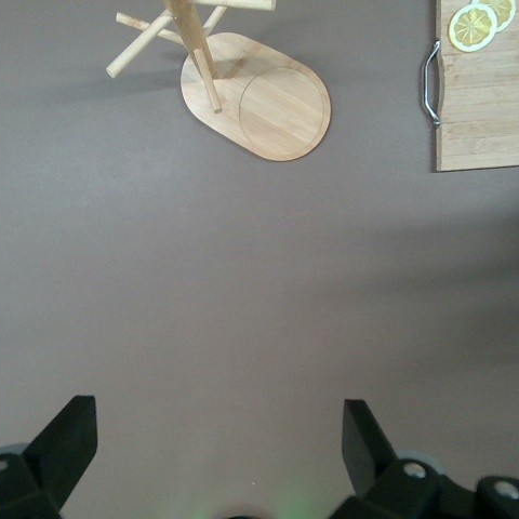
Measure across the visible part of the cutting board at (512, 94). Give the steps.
Physical size ≈ 18.9 cm
Edge pixels: (512, 22), (512, 165)
Apparent size = 165 − 22 = 143 px
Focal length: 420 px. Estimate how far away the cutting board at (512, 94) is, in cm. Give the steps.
Depth = focal length × physical size ÷ apparent size = 420 × 18.9 ÷ 143 = 55.5 cm
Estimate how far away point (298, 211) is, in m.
0.619
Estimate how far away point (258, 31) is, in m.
0.580
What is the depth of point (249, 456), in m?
0.683
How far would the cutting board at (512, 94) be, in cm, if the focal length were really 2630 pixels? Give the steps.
Depth = focal length × physical size ÷ apparent size = 2630 × 18.9 ÷ 143 = 347.6 cm
